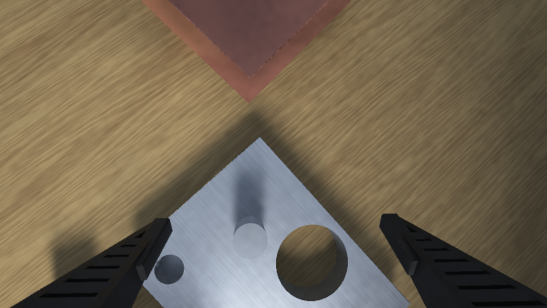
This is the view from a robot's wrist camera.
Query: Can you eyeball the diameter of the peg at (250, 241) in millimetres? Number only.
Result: 21
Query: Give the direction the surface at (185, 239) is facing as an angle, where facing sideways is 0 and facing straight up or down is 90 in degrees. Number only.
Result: 90
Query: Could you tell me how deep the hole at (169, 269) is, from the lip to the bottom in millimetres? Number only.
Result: 14
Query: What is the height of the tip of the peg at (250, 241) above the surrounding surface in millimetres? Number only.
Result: 25
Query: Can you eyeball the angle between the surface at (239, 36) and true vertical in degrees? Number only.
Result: 90
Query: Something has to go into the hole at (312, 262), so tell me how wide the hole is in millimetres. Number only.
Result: 53
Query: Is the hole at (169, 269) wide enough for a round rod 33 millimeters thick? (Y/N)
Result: N.
